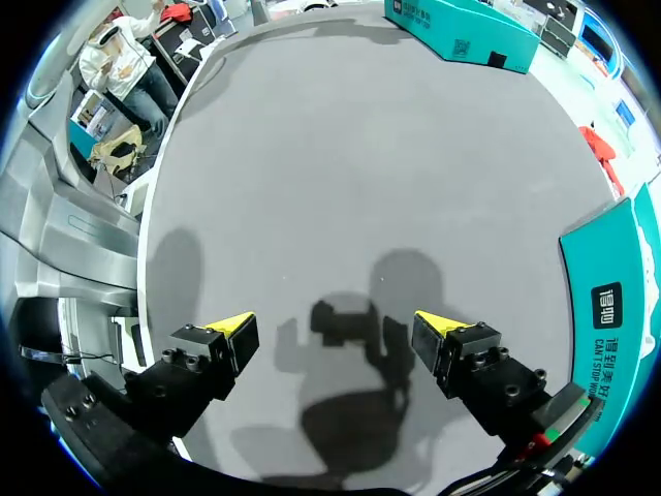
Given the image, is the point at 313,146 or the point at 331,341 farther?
the point at 313,146

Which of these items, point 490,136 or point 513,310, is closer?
point 513,310

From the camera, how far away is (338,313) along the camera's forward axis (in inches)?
8.00

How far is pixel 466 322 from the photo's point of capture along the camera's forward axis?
0.586 feet

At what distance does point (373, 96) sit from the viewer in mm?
280

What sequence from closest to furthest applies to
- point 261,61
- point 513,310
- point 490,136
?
1. point 513,310
2. point 490,136
3. point 261,61

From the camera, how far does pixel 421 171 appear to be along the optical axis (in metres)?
0.232

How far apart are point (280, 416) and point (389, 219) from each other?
0.250m

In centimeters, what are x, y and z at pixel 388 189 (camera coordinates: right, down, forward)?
(6.2, -5.4, 23.2)

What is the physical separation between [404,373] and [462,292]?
0.323 feet

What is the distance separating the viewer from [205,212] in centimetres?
26.5

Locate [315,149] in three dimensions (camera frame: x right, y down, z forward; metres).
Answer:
(-0.022, -0.114, 0.263)

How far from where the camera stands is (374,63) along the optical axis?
1.020ft

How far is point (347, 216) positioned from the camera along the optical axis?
0.230 meters

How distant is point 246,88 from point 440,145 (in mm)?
379

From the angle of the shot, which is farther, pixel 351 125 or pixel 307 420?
pixel 351 125

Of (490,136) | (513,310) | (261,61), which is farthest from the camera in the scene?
(261,61)

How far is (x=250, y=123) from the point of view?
0.301 m

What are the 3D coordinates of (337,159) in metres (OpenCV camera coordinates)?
(0.005, -0.095, 0.253)

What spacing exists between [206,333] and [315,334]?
0.483ft

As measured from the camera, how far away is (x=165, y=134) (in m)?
0.370

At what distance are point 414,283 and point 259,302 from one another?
6.33 inches

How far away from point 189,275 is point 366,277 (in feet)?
0.735
